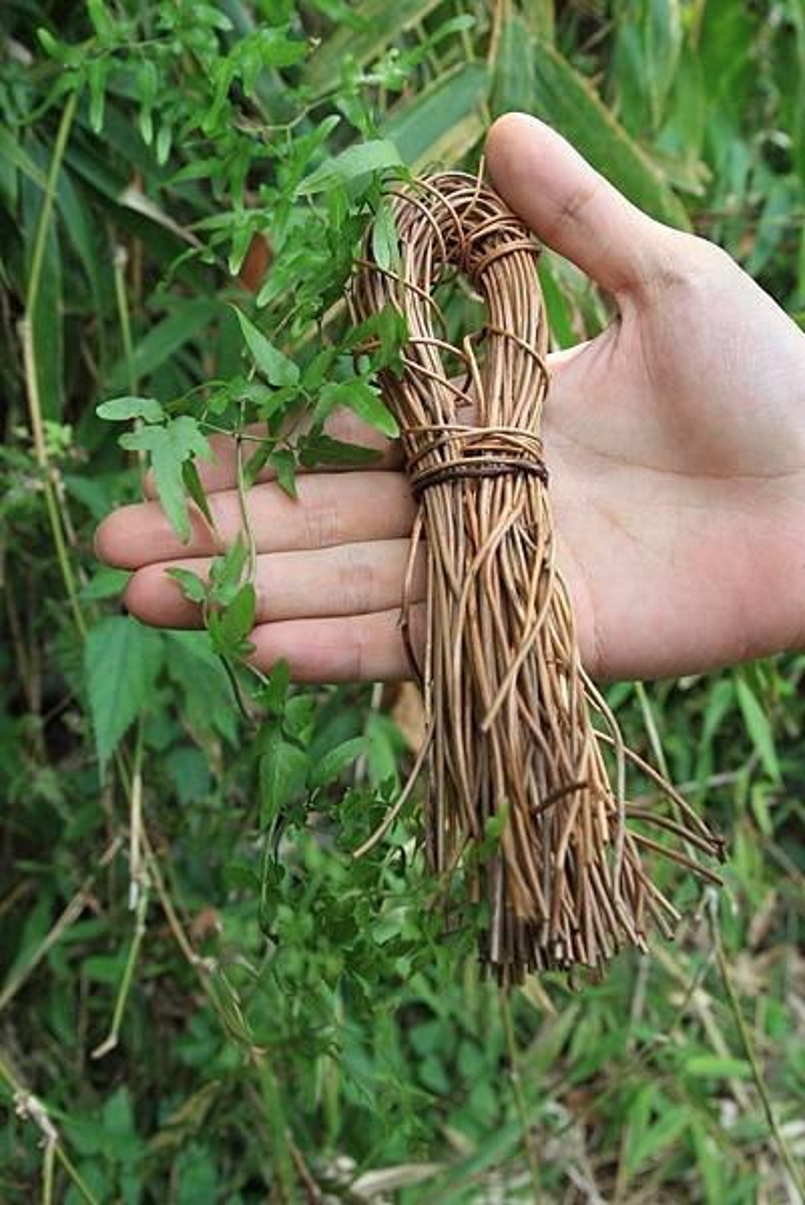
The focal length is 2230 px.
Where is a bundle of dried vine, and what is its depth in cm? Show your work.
Location: (508, 613)
Edge pixels: (424, 179), (569, 969)
Span in the image = √((569 - 424)² + (969 - 179)²) = 803 px
Real span ≈ 20.3 cm
Depth = focal length × real span / span in the image = 2230 × 20.3 / 803 = 56.4 cm
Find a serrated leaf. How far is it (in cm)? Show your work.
Location: (119, 677)
Edge pixels: (101, 770), (129, 617)
Span in the image = √((129 - 101)² + (770 - 617)²) = 156 px
Real span ≈ 4.8 cm
Depth = focal length × real span / span in the image = 2230 × 4.8 / 156 = 68.6 cm
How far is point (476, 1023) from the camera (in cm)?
93.8
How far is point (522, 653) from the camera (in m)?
0.55
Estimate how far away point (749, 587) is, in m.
0.64
